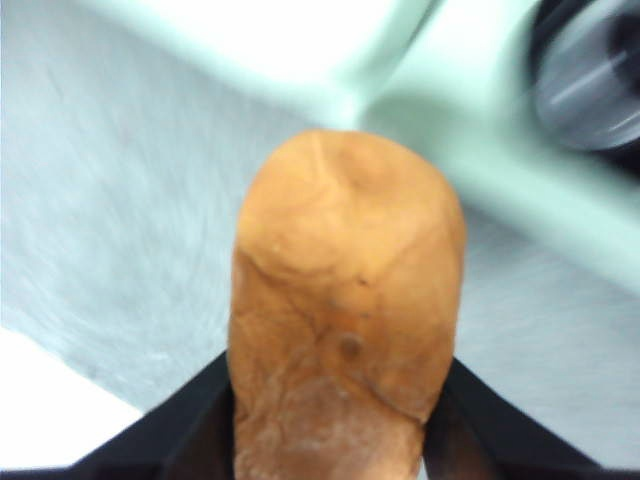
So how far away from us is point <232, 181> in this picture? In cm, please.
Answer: ~21.2 centimetres
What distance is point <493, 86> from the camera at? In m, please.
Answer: ~0.124 metres
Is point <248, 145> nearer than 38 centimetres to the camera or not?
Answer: yes
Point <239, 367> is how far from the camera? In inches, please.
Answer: ~3.6 inches
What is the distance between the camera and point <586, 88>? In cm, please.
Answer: ~10.6 centimetres
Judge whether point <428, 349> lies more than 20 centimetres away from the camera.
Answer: no
